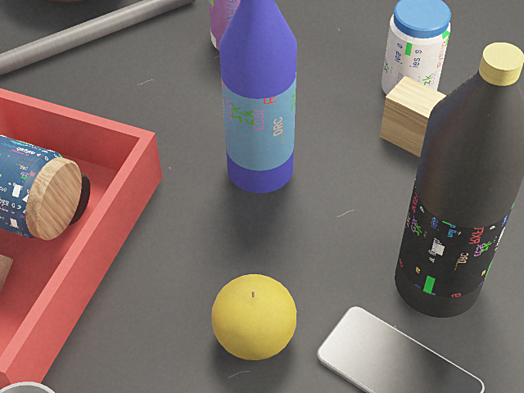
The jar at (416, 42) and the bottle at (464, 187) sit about 309 mm from each other.
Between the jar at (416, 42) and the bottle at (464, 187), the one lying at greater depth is the jar.
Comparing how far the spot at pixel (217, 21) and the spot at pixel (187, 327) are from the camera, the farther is the spot at pixel (217, 21).
